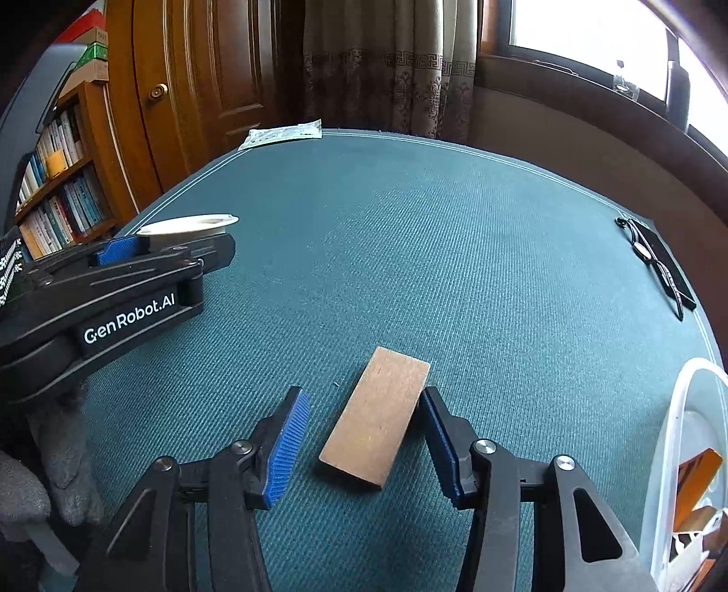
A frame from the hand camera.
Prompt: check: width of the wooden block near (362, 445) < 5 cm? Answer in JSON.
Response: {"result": true}

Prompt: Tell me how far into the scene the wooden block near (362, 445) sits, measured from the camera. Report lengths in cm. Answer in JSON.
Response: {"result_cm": 10.2}

